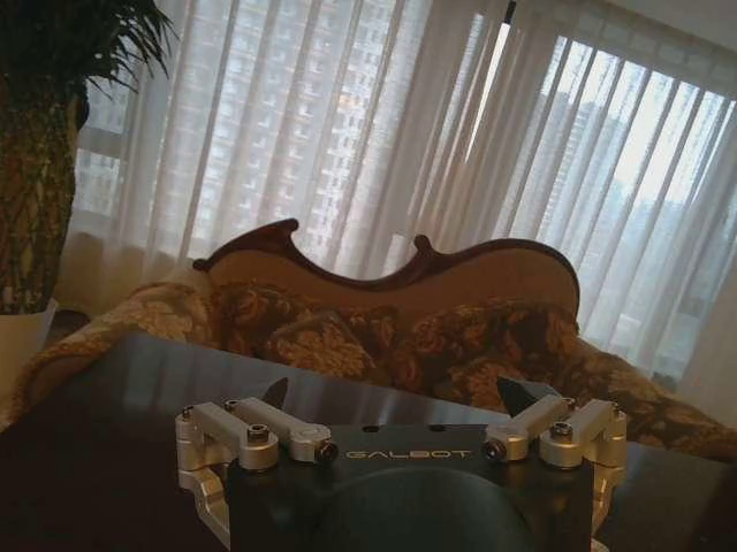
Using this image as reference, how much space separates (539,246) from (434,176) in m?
0.779

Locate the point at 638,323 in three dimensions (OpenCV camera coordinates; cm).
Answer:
(170.2, 27.1, 284.9)

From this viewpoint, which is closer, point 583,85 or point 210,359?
point 210,359

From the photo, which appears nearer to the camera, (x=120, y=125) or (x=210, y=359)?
(x=210, y=359)

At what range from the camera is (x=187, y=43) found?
7.309ft

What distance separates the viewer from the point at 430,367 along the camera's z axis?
1.702 meters

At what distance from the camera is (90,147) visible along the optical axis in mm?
2312

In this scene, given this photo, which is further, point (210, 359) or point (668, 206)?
point (668, 206)

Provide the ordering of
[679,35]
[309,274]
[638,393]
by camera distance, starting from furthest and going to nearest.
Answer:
[679,35] > [309,274] > [638,393]

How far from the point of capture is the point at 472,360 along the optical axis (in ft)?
5.673

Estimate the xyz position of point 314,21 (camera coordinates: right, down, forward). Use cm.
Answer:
(-27.4, -130.7, 226.5)

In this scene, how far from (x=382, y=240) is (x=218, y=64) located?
1.229 m

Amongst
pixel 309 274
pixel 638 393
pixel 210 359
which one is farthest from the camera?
pixel 309 274

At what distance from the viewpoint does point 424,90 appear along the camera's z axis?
240.4cm

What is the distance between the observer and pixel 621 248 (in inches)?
107.29

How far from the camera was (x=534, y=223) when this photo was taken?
264.7 cm

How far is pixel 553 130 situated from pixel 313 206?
55.87 inches

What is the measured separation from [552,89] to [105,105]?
2.367 metres

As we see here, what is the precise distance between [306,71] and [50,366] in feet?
6.135

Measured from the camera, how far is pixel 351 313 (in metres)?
1.775

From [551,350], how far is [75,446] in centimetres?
168.9

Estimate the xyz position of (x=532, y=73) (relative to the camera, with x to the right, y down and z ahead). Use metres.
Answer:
(0.896, -1.145, 2.477)

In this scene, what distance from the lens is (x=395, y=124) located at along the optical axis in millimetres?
2421
